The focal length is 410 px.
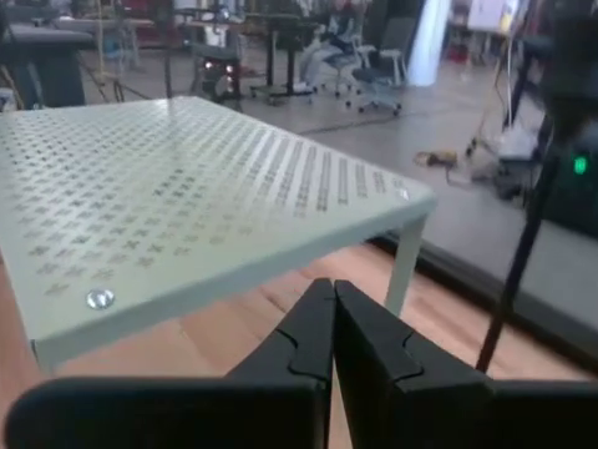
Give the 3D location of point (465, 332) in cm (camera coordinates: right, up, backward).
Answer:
(13.8, -9.0, -33.8)

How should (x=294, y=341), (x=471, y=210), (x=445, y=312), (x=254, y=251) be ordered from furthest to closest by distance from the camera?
(x=471, y=210) → (x=445, y=312) → (x=254, y=251) → (x=294, y=341)

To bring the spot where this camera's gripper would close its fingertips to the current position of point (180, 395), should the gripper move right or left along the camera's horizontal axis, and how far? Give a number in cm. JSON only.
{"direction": "left", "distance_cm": 2.0}

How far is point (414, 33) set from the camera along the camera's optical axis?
14.892 feet

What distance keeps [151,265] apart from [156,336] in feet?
0.57

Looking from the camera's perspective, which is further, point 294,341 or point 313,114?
point 313,114

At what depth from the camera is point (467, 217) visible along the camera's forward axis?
248.7 centimetres

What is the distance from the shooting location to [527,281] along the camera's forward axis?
6.385 ft

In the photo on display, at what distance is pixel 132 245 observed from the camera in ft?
0.57

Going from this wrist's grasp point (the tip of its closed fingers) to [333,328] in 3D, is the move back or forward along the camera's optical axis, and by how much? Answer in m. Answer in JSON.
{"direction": "back", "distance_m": 0.033}

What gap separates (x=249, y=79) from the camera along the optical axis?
489.2 centimetres

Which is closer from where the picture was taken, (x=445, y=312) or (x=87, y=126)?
(x=87, y=126)

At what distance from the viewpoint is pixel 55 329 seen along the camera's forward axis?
12.6cm

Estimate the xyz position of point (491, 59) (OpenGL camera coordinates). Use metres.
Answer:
(2.283, 1.959, -4.840)

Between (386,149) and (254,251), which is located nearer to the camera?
(254,251)

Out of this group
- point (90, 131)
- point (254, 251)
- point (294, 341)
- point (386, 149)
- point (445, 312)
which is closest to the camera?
point (294, 341)

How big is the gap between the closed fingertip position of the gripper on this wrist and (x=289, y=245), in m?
0.07

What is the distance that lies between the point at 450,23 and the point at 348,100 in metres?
1.59

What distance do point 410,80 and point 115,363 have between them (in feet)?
17.42

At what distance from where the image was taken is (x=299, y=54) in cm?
499.0

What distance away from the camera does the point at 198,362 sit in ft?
0.96

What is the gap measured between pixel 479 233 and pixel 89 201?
2.39 meters

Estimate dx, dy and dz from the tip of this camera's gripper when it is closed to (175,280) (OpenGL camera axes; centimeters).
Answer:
(-5.6, -0.2, -4.4)

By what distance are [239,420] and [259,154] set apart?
10.49 inches

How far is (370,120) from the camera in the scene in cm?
441.6

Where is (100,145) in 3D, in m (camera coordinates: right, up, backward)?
(-0.143, 0.057, -0.290)

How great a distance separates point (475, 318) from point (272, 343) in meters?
0.33
